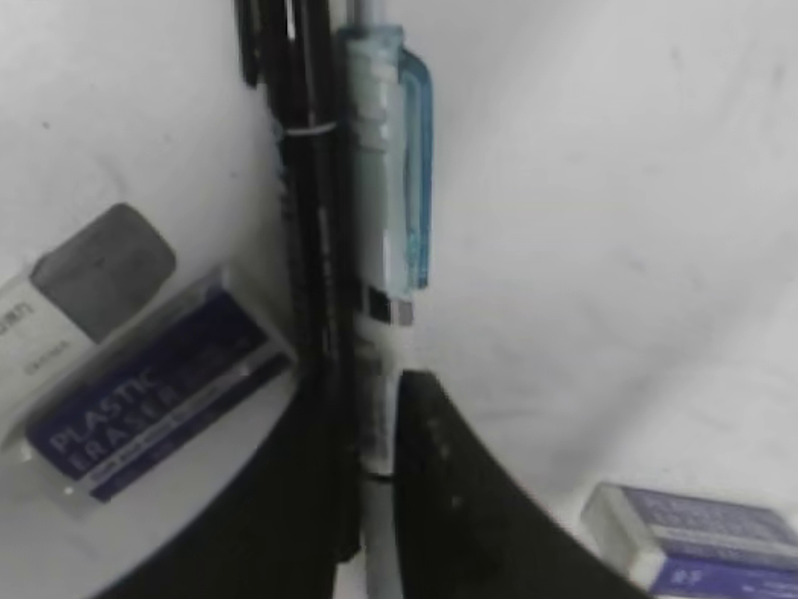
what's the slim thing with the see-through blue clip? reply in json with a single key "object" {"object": "pen or mechanical pencil"}
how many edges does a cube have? twelve edges
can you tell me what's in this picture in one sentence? a dark gripper reaches over a white surface with a black pen, a pale pen or mechanical pencil with a blue clip, and a few erasers around them.
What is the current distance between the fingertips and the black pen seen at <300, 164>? 4.6cm
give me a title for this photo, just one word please stationery
